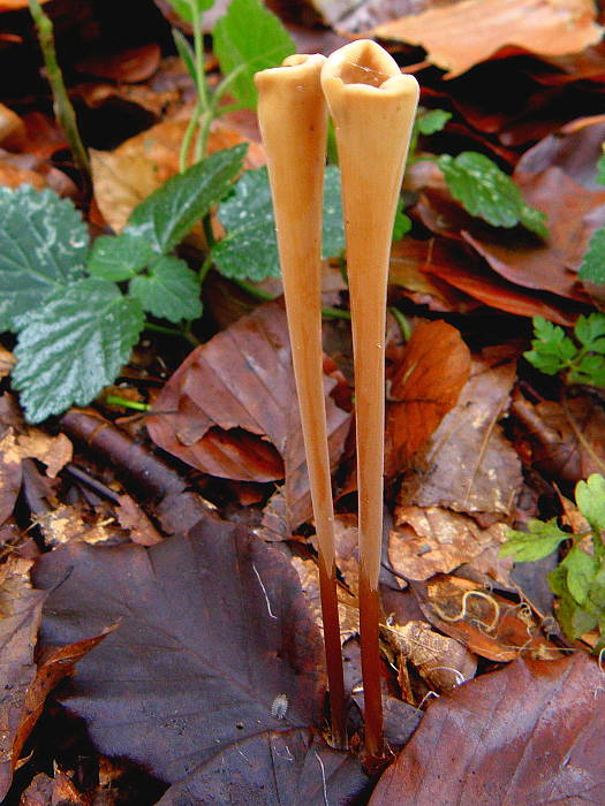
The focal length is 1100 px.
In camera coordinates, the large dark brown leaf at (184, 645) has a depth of 7 inches.
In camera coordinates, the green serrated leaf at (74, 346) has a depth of 9 inches.
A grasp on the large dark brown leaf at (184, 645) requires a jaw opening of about 2 inches.
